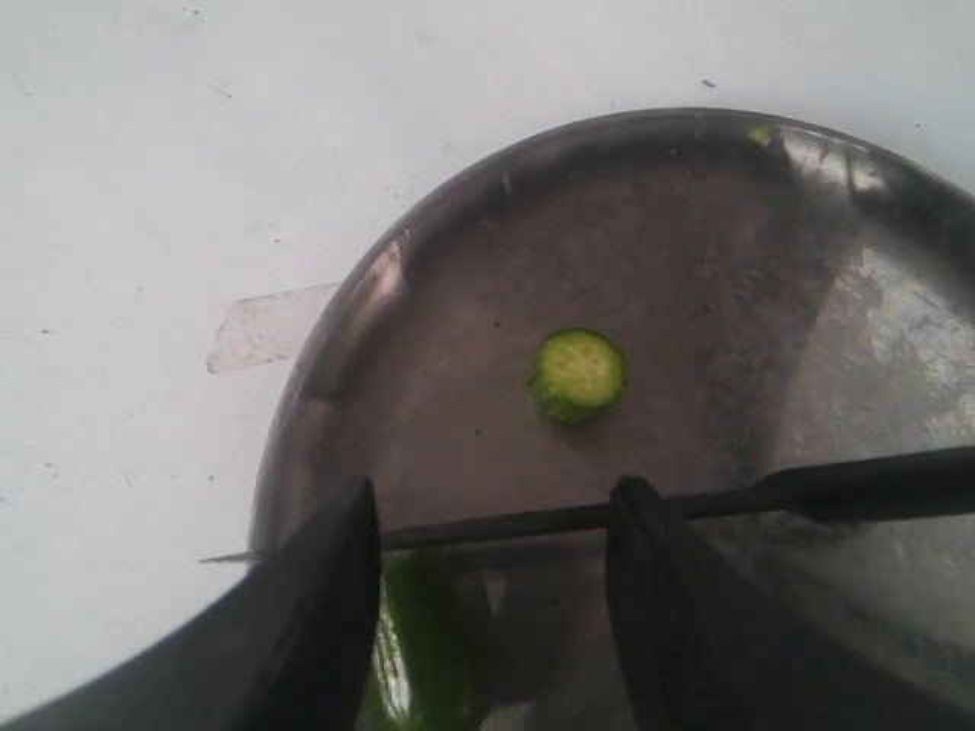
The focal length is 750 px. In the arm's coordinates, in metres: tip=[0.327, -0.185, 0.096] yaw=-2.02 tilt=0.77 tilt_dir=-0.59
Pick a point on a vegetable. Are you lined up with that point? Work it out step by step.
Vegetable: pixel (419, 648)
Going straight down, the gripper lands at: (454, 573)
Gap right in the image ~ -0.008 m
Gap up in the image ~ -0.016 m
Image right, in the arm's axes = (cos(yaw), sin(yaw)) = (cos(-2.02), sin(-2.02)) = (-0.434, -0.901)
Image up, in the arm's axes = (-sin(yaw), cos(yaw)) = (0.901, -0.434)
Move = gap right * image right + gap up * image up = -0.008 * (-0.434, -0.901) + (-0.016) * (0.901, -0.434) = (-0.011, 0.014) m
Goal = tip + move = (0.327, -0.185) + (-0.011, 0.014) = (0.316, -0.171) m
Length of the move = sqrt((-0.011)**2 + 0.014**2) = 0.018 m
Lined up (within 0.02 m)? 0.018 < 0.02, so yes
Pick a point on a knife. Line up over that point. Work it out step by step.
Knife: pixel (558, 523)
Going straight down, the gripper lands at: (454, 573)
Gap right in the image ~ 0.028 m
Gap up in the image ~ 0.013 m
Image right, in the arm's axes = (cos(yaw), sin(yaw)) = (cos(-2.02), sin(-2.02)) = (-0.434, -0.901)
Image up, in the arm's axes = (-sin(yaw), cos(yaw)) = (0.901, -0.434)
Move = gap right * image right + gap up * image up = 0.028 * (-0.434, -0.901) + 0.013 * (0.901, -0.434) = (0.000, -0.031) m
Goal = tip + move = (0.327, -0.185) + (0.000, -0.031) = (0.327, -0.216) m
Length of the move = sqrt(0.000**2 + (-0.031)**2) = 0.031 m
Lined up before the move (within 0.02 m)? 0.031 >= 0.02, so no
